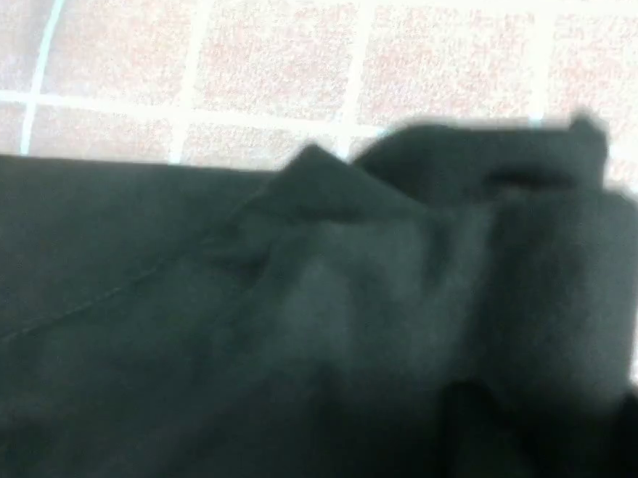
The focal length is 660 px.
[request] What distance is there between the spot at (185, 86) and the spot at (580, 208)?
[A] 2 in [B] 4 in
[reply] B
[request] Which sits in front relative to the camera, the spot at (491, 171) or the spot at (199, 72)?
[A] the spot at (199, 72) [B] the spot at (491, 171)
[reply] B
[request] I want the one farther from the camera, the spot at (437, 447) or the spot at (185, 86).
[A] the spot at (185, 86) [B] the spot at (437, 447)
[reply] A
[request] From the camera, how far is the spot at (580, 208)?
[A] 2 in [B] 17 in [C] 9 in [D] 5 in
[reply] D
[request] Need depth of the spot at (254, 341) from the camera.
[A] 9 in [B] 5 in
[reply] B
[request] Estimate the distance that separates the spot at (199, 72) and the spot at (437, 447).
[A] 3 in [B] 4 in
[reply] B
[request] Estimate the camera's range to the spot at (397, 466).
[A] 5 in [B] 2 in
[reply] A
